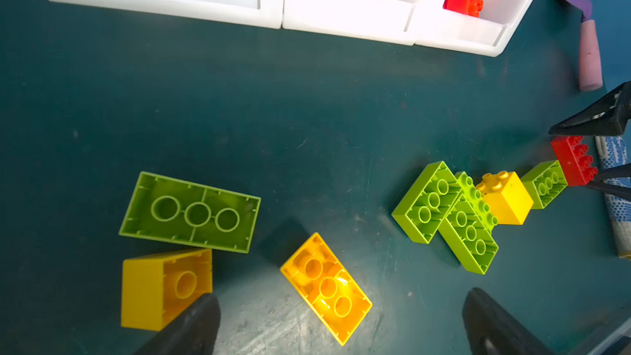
Suppose a caption reads 'the green brick @ <177, 211> appears on the right side of the yellow cube @ <506, 194>'. Is the caption correct?
Answer:
No.
If the picture were mirrored vertically, on which side of the green brick @ <177, 211> would the yellow cube @ <506, 194> show up, right or left?
Answer:
Right.
If this photo were printed as a transparency, would the yellow lego @ <165, 279> appear on the right or left when viewed face-up?
Answer:
Left.
Compared with the yellow cube @ <506, 194>, does the yellow lego @ <165, 279> have more room between it and the photo's top edge?
Answer:
Yes.
Which direction, right or left, do you sweep the yellow lego @ <165, 279> to get it farther from the gripper, as the camera sees it?
Answer:
Left.
After turning the picture upside down, would the yellow lego @ <165, 279> end up nearer the bottom edge than the yellow cube @ <506, 194>?
Answer:
No.
